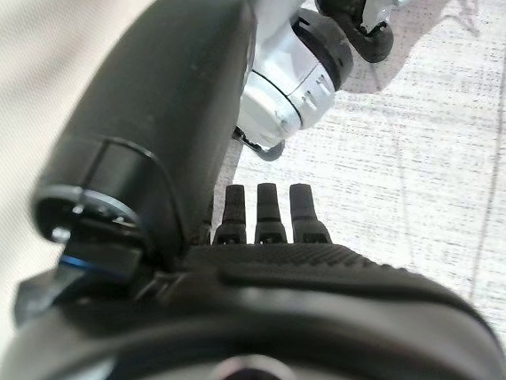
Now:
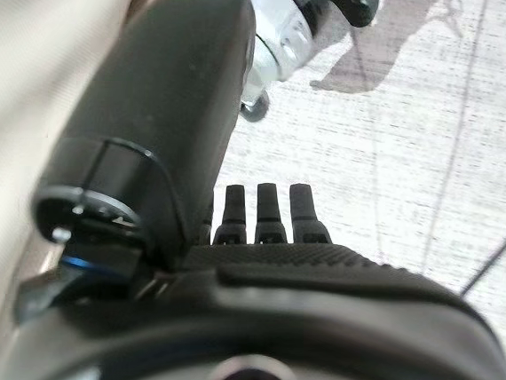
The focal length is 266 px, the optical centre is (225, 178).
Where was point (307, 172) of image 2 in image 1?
[327, 210]
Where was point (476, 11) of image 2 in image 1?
[497, 41]
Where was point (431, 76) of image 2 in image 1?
[454, 109]
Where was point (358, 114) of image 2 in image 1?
[378, 150]
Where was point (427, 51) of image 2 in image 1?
[447, 84]
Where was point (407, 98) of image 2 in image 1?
[429, 133]
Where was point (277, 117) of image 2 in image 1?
[294, 155]
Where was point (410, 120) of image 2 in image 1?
[434, 154]
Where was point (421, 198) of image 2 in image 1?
[451, 236]
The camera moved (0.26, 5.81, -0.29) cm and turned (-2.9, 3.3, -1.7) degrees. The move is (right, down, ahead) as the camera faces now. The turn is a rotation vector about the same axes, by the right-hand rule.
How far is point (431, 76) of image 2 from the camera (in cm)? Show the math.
In image 1: (454, 109)
Lens distortion: small
With the camera's turn undone = (454, 109) rotated by (2.9, -3.3, 1.7) degrees = (433, 104)
Shift in y = 104 - 76 = 28 px
Pixels from centre = 104 - 178 = -74 px
Depth = (focal length * move down - pixels from centre * move ahead) / shift = (266 * 5.81 - (-74) * (-0.29)) / 28 = (1545.46 - 21.46) / 28 = 1524 / 28 = 54.4 cm
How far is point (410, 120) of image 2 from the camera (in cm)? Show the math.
In image 1: (434, 154)
Lens distortion: small
With the camera's turn undone = (434, 154) rotated by (2.9, -3.3, 1.7) degrees = (412, 147)
Shift in y = 147 - 120 = 27 px
Pixels from centre = 147 - 178 = -31 px
Depth = (focal length * move down - pixels from centre * move ahead) / shift = (266 * 5.81 - (-31) * (-0.29)) / 27 = (1545.46 - 8.99) / 27 = 1536.47 / 27 = 56.9 cm
